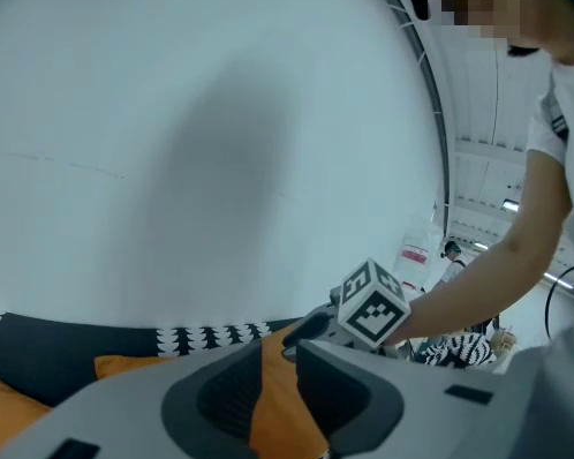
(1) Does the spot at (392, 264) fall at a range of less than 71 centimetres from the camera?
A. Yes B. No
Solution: B.
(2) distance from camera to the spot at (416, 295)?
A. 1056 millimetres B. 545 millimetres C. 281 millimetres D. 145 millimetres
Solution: A.
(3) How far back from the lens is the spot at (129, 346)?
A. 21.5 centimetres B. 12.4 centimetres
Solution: A.
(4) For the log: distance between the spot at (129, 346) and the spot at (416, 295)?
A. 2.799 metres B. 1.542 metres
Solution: B.
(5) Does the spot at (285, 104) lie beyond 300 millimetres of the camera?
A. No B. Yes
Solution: B.
